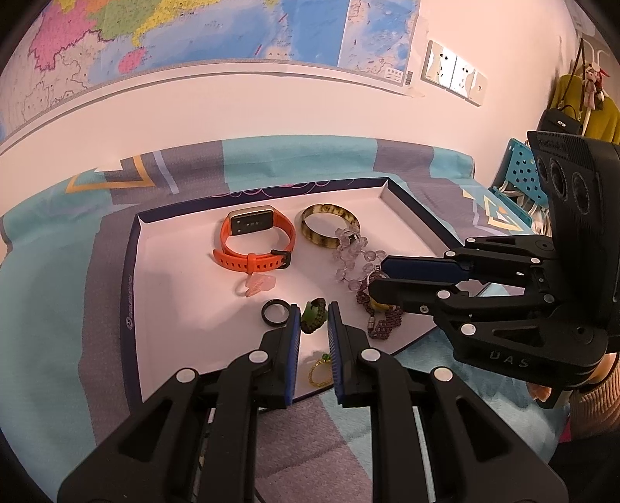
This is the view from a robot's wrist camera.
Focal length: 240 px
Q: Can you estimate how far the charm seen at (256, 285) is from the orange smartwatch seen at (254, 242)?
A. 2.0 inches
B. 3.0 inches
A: A
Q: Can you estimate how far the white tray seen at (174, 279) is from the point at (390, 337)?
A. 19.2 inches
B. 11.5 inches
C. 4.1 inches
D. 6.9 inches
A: D
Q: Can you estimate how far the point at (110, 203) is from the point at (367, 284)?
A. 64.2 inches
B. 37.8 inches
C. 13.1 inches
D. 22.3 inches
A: C
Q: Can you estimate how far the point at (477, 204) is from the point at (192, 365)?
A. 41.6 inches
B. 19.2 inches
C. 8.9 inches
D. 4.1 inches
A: B
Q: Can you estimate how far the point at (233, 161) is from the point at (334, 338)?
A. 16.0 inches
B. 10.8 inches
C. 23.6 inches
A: B
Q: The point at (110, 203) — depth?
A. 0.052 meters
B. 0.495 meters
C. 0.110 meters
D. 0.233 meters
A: D
